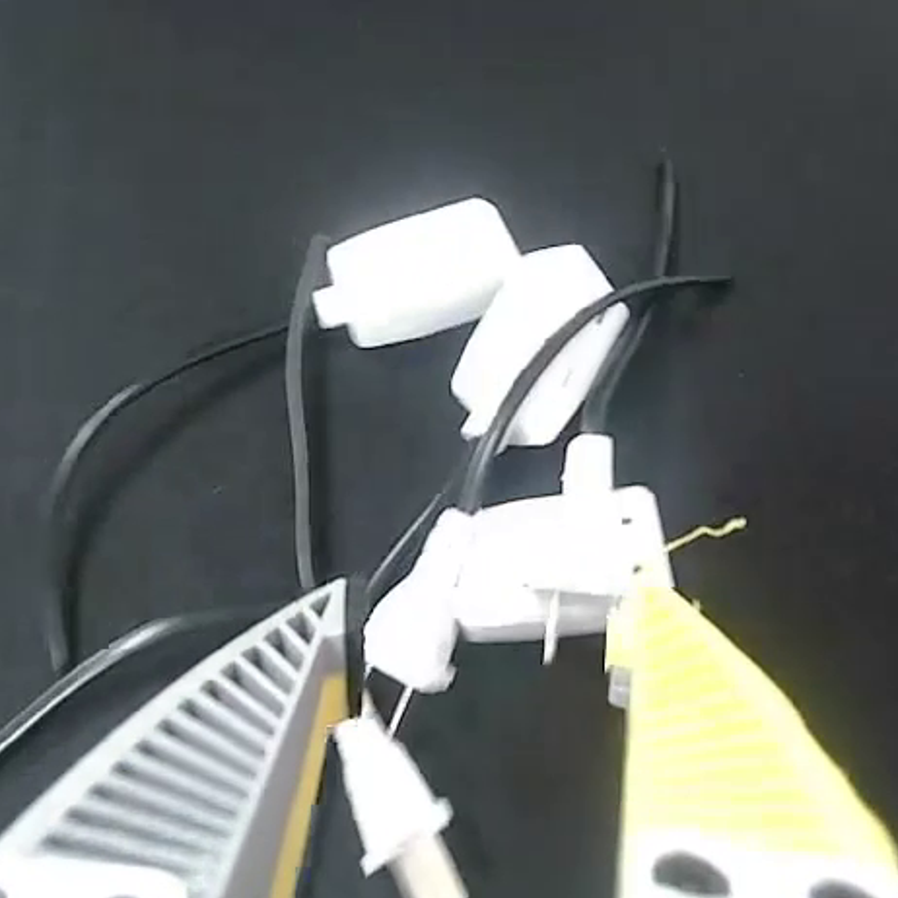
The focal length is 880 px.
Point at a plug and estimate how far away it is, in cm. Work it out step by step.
Location: (401, 821)
Opposite edges: (358, 830), (449, 810)
Span in the image = √((449 - 358)² + (830 - 810)²) = 93 px
Physical span ≈ 2.0 cm
Distance from the camera = focal length × physical span / span in the image = 880 × 2.0 / 93 = 18.9 cm
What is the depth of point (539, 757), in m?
0.205
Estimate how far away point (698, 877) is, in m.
0.076
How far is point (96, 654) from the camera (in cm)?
21.1
